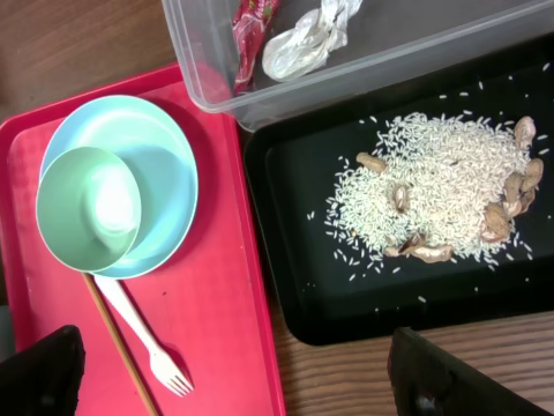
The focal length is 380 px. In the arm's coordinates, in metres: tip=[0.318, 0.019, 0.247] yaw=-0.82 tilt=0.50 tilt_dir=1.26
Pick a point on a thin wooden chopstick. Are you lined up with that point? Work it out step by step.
Thin wooden chopstick: pixel (127, 354)
Where the gripper would land: (310, 248)
Error right in the image ~ -0.190 m
Error up in the image ~ -0.119 m
Image right, in the arm's axes = (cos(yaw), sin(yaw)) = (cos(-0.82), sin(-0.82)) = (0.682, -0.731)
Image up, in the arm's axes = (-sin(yaw), cos(yaw)) = (0.731, 0.682)
Move = error right * image right + error up * image up = -0.190 * (0.682, -0.731) + (-0.119) * (0.731, 0.682) = (-0.217, 0.058) m
New position = tip + move = (0.318, 0.019) + (-0.217, 0.058) = (0.101, 0.077) m
Distance to move = sqrt((-0.217)**2 + 0.058**2) = 0.225 m
Lined up (within 0.02 m)? 0.225 >= 0.02, so no
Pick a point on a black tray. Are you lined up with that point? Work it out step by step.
Black tray: pixel (337, 310)
Where the gripper would land: (310, 248)
Error right in the image ~ 0.024 m
Error up in the image ~ -0.055 m
Image right, in the arm's axes = (cos(yaw), sin(yaw)) = (cos(-0.82), sin(-0.82)) = (0.682, -0.731)
Image up, in the arm's axes = (-sin(yaw), cos(yaw)) = (0.731, 0.682)
Move = error right * image right + error up * image up = 0.024 * (0.682, -0.731) + (-0.055) * (0.731, 0.682) = (-0.024, -0.055) m
New position = tip + move = (0.318, 0.019) + (-0.024, -0.055) = (0.294, -0.036) m
Distance to move = sqrt((-0.024)**2 + (-0.055)**2) = 0.060 m
Lined up (within 0.02 m)? 0.060 >= 0.02, so no
